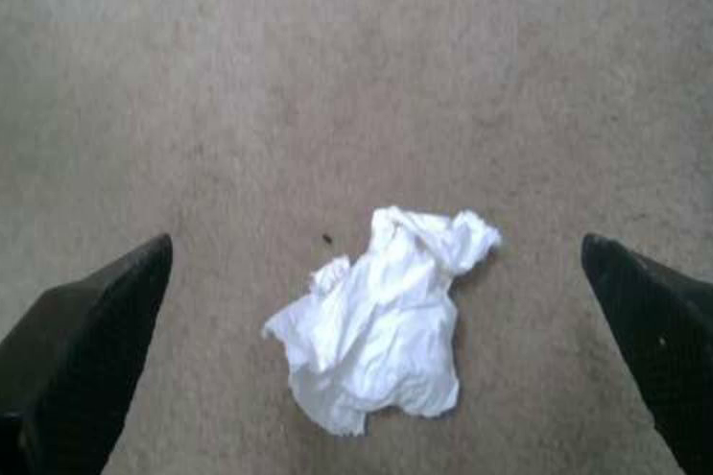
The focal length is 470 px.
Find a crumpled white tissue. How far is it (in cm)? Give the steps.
Location: (388, 318)
Endpoints: (307, 416), (495, 228)
Span in the image = √((495 − 307)² + (416 − 228)²) = 266 px
Actual span ≈ 8.3 cm
Distance from the camera = focal length × actual span / span in the image = 470 × 8.3 / 266 = 14.7 cm
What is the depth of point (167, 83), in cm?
20.1
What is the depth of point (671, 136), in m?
0.183
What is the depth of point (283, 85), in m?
0.198
